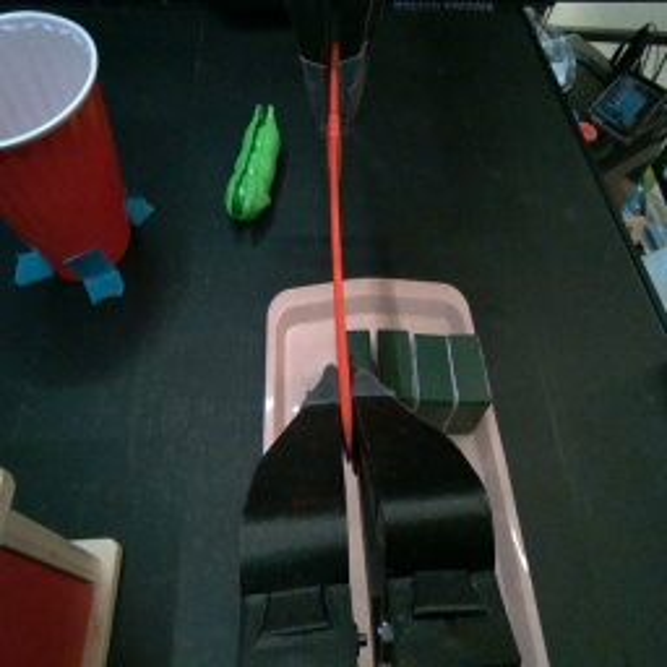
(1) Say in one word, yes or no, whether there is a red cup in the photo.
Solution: Yes
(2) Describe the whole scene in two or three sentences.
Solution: A dark tabletop is seen from above, with black gripper fingers reaching in over a pale pink tray that holds a row of dark green blocks. A red cup with a white rim is held down with blue tape on the left, and a bright green pod-shaped object lies near it. Some clutter is visible beyond the table's edge on the right.
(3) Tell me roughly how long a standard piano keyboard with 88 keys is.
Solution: A standard 88-key piano keyboard is about 1.2 metres (4 feet) long.
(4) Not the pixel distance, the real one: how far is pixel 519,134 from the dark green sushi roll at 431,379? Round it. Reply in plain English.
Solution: Best guess: 28 cm.
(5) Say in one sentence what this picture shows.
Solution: A black gripper holds a thin red object over a pink tray of dark green blocks, with a red cup and a bright green pea pod-like object on the dark table nearby.
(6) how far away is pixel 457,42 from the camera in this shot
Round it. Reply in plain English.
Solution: Looks like 50 cm.
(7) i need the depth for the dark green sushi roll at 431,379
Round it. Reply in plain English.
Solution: Looks like 26 cm.
